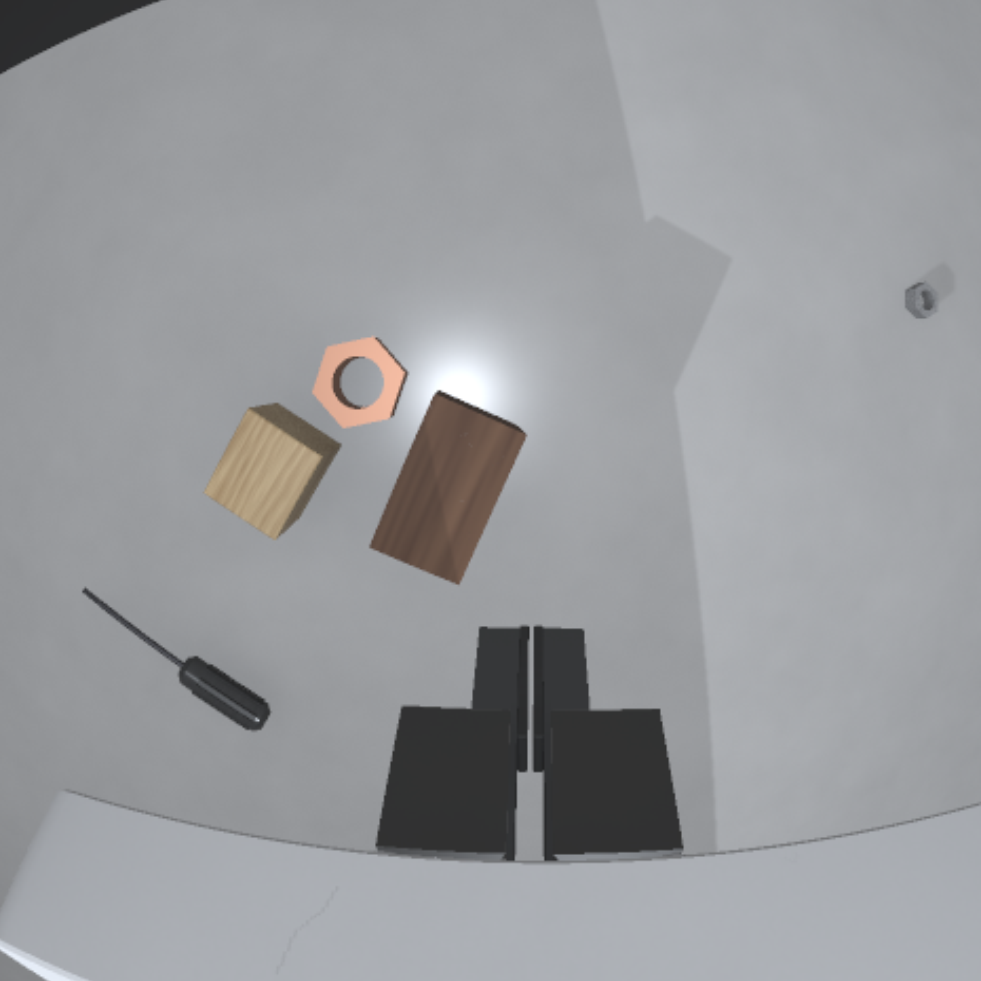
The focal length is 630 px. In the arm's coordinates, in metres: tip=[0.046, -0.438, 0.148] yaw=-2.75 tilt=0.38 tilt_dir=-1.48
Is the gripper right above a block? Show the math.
Block: pixel (448, 488)
Going straight down, the gripper lands at: (493, 499)
Error right in the picture: about -0.018 m
Error up in the picture: about 0.013 m
Picture right, in the arm's axes = (cos(yaw), sin(yaw)) = (cos(-2.75), sin(-2.75)) = (-0.924, -0.382)
Picture up, in the arm's axes = (-sin(yaw), cos(yaw)) = (0.382, -0.924)
Move = error right * picture right + error up * picture up = -0.018 * (-0.924, -0.382) + 0.013 * (0.382, -0.924) = (0.022, -0.005) m
Target = tip + move = (0.046, -0.438) + (0.022, -0.005) = (0.068, -0.443) m
Distance to move = sqrt(0.022^2 + (-0.005)^2) = 0.023 m
Lined up (within 0.02 m)? 0.023 >= 0.02, so no
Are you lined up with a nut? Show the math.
Nut: pixel (334, 387)
Going straight down, the gripper lands at: (493, 499)
Error right in the picture: about -0.063 m
Error up in the picture: about 0.047 m
Picture right, in the arm's axes = (cos(yaw), sin(yaw)) = (cos(-2.75), sin(-2.75)) = (-0.924, -0.382)
Picture up, in the arm's axes = (-sin(yaw), cos(yaw)) = (0.382, -0.924)
Move = error right * picture right + error up * picture up = -0.063 * (-0.924, -0.382) + 0.047 * (0.382, -0.924) = (0.076, -0.019) m
Target = tip + move = (0.046, -0.438) + (0.076, -0.019) = (0.122, -0.457) m
Distance to move = sqrt(0.076^2 + (-0.019)^2) = 0.078 m
Lined up (within 0.02 m)? 0.078 >= 0.02, so no
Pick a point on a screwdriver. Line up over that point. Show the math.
Screwdriver: pixel (207, 682)
Going straight down, the gripper lands at: (493, 499)
Error right in the picture: about -0.131 m
Error up in the picture: about -0.080 m
Picture right, in the arm's axes = (cos(yaw), sin(yaw)) = (cos(-2.75), sin(-2.75)) = (-0.924, -0.382)
Picture up, in the arm's axes = (-sin(yaw), cos(yaw)) = (0.382, -0.924)
Move = error right * picture right + error up * picture up = -0.131 * (-0.924, -0.382) + (-0.080) * (0.382, -0.924) = (0.090, 0.124) m
Target = tip + move = (0.046, -0.438) + (0.090, 0.124) = (0.136, -0.314) m
Distance to move = sqrt(0.090^2 + 0.124^2) = 0.153 m
Lined up to begin with (within 0.02 m)? 0.153 >= 0.02, so no
